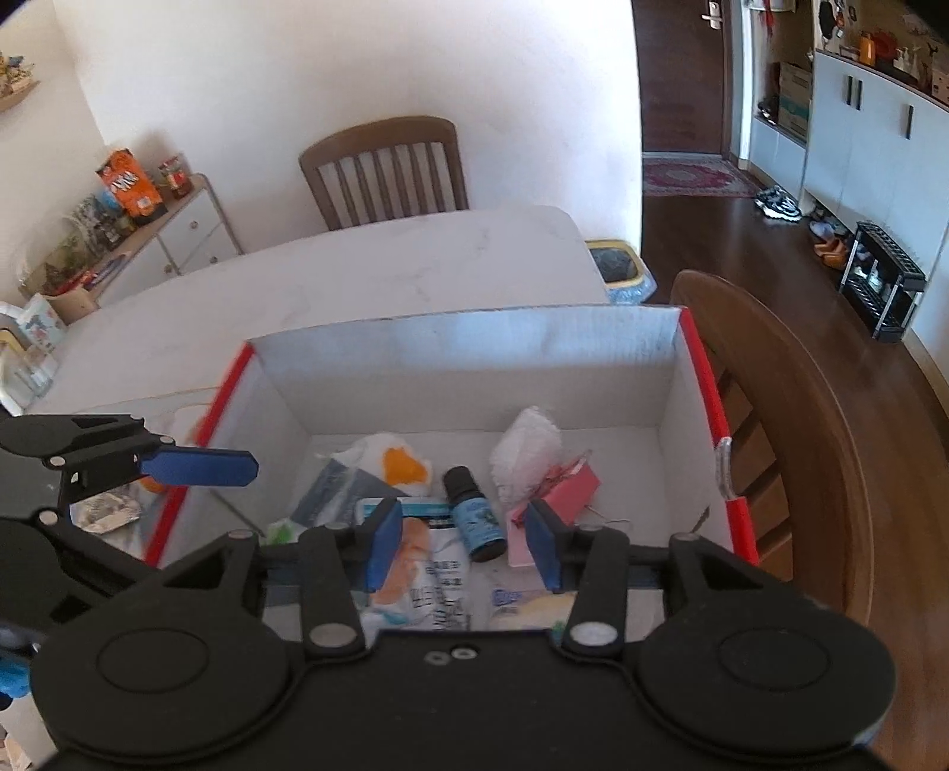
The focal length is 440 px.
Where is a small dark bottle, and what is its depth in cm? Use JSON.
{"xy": [473, 515], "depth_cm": 24.3}
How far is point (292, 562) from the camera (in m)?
0.080
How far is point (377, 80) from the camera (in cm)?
85.7
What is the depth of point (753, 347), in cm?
30.1
